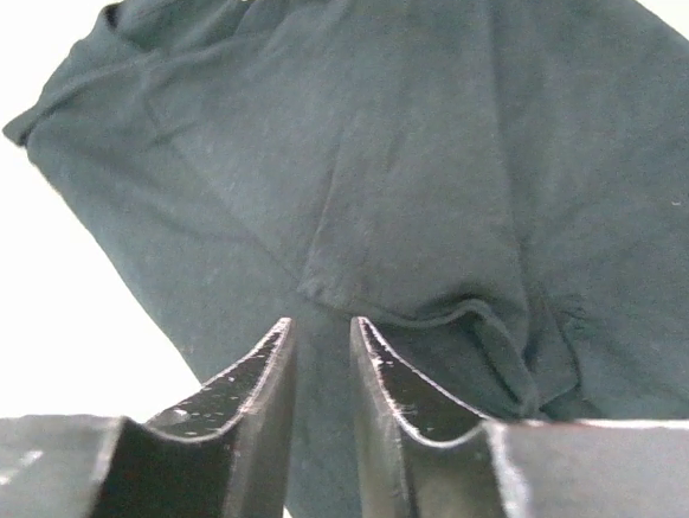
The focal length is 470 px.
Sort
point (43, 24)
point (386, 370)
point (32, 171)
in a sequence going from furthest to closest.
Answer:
point (43, 24) → point (32, 171) → point (386, 370)

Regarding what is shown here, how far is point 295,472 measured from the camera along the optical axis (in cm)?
18.5

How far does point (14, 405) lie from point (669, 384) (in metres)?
0.276

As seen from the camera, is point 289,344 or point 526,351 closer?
point 289,344

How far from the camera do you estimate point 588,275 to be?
18.1 centimetres

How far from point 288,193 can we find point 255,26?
0.304ft

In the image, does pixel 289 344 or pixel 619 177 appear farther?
pixel 619 177

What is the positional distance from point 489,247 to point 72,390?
0.647 feet

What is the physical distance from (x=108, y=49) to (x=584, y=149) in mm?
233

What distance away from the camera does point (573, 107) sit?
19.7 centimetres

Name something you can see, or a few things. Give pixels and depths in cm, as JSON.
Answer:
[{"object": "black t-shirt", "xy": [407, 155], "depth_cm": 20.1}, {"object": "table", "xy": [39, 308], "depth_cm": 22.2}]

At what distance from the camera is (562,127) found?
19.6 cm

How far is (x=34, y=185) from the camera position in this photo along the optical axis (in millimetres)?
238

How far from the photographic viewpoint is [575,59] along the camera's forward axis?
0.661 feet

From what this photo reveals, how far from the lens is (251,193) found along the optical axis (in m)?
0.207

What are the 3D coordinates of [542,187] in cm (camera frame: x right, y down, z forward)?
(8.2, -2.9, 19.3)

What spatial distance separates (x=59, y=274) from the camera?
0.224 m

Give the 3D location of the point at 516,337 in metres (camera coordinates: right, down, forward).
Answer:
(0.067, 0.030, 0.180)
